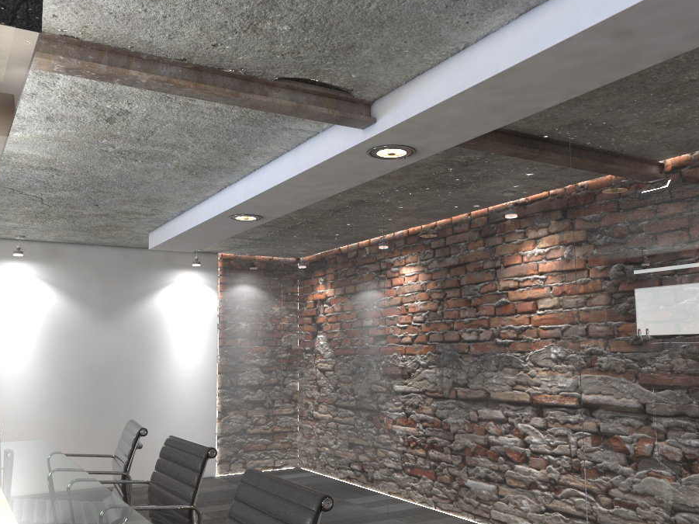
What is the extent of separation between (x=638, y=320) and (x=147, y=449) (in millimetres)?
4883

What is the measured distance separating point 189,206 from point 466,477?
2517mm

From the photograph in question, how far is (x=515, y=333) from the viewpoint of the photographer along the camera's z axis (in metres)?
3.23

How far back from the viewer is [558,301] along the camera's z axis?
9.90 feet

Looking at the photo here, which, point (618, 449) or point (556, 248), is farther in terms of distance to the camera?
point (556, 248)

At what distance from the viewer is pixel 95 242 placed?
6.10 m

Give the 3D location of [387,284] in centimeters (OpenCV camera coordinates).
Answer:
(23, 14, 419)

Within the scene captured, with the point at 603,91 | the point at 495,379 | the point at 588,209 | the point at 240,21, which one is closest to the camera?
the point at 240,21

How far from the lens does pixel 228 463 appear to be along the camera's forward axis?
20.6 feet

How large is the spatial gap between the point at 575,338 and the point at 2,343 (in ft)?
15.8

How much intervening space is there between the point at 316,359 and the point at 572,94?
3075 mm

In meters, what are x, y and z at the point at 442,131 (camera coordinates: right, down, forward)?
(0.36, -0.50, 2.67)

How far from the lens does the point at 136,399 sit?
625cm

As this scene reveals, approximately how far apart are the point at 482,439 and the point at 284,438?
2.30 metres

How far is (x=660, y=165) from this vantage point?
2.62 metres

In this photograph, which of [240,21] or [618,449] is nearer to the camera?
[240,21]

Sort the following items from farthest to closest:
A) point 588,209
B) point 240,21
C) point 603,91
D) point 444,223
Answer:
point 444,223
point 588,209
point 603,91
point 240,21

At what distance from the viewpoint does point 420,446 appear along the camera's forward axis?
12.5 ft

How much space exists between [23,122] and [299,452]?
3095mm

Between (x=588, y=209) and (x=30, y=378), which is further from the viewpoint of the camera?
(x=30, y=378)

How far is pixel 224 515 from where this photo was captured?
4.97 metres

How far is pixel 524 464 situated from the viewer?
10.3 feet

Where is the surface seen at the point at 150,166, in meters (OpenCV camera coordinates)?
(-1.05, -0.50, 3.64)
